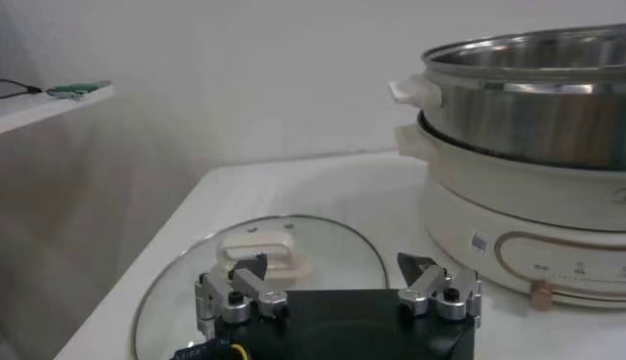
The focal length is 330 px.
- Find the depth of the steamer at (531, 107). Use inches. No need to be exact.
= 9
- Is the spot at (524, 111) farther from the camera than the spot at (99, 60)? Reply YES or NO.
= NO
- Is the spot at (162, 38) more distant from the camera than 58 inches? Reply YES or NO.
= NO
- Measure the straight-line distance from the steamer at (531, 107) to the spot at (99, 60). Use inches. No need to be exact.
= 29
